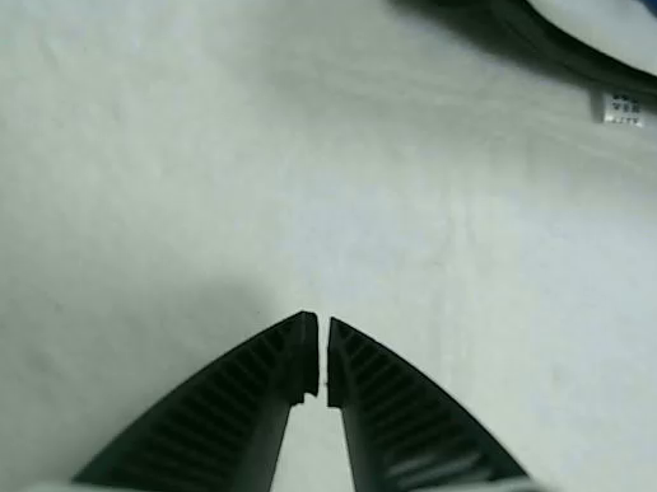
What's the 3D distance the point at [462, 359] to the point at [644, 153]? Around 9.1 cm.
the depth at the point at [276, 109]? Estimated at 15.4 cm.
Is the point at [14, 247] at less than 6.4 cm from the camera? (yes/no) No
